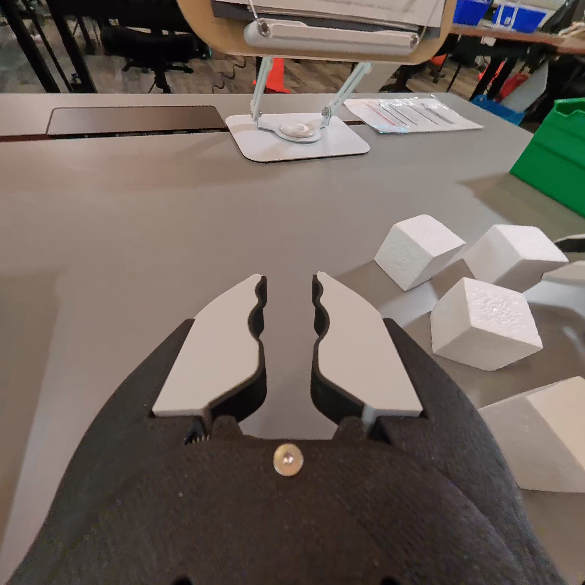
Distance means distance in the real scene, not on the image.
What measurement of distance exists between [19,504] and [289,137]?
19.03 inches

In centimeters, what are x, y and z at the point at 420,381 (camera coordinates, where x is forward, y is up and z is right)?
(7.0, -2.5, 3.6)

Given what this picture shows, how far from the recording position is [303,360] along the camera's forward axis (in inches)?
7.66

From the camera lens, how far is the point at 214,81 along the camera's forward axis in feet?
8.559

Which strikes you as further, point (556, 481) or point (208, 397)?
point (556, 481)

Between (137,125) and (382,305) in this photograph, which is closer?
(382,305)

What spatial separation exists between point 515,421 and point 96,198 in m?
0.427

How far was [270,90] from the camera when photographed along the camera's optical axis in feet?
8.049

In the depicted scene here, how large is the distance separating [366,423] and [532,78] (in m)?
3.578

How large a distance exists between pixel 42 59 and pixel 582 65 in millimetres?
4030

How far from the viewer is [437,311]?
0.734 feet

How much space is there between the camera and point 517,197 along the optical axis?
1.277 ft

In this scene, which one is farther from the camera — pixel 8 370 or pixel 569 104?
pixel 569 104

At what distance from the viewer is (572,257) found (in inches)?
12.13

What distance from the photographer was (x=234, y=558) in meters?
0.038

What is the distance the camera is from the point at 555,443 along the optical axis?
134 millimetres

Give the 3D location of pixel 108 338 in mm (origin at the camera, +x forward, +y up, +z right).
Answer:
(188, -35, -141)

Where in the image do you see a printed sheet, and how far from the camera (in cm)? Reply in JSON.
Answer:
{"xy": [408, 114], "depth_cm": 56.1}
